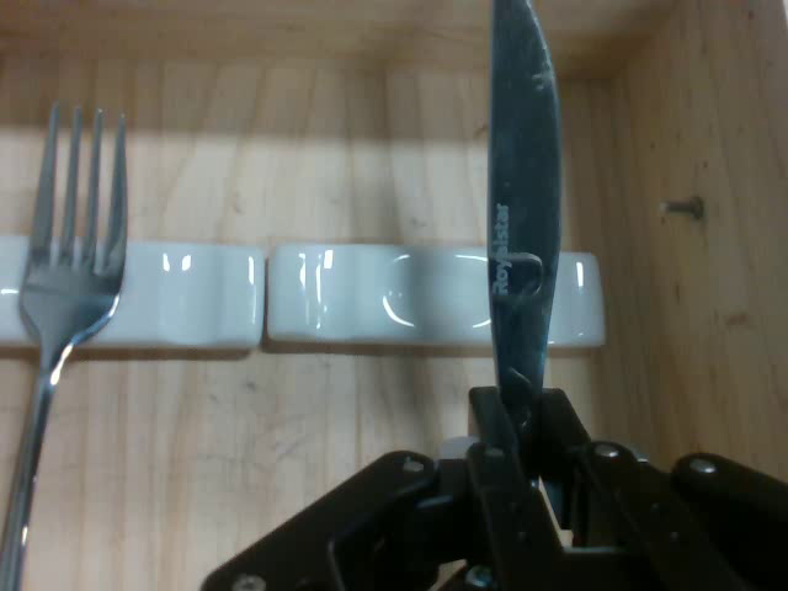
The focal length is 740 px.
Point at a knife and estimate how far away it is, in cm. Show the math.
Position in the image: (522, 222)
Opposite edges: (488, 214), (560, 214)
Apparent size = 560 - 488 = 72 px
Physical size ≈ 1.7 cm
Distance = focal length × physical size / apparent size = 740 × 1.7 / 72 = 17.5 cm
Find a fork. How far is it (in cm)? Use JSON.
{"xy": [68, 283], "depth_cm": 22.6}
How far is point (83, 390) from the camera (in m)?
0.232
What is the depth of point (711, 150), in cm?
23.1
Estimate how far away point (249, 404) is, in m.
0.241
